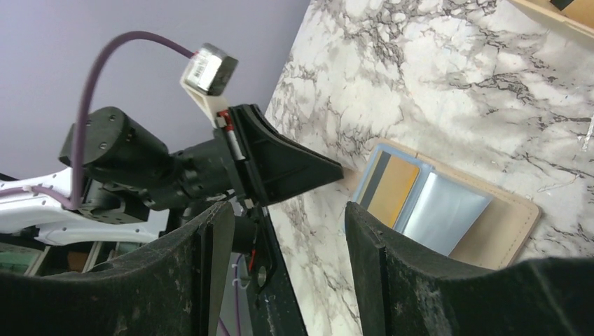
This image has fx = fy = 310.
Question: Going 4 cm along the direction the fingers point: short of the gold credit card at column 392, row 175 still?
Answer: yes

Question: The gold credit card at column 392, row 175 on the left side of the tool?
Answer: no

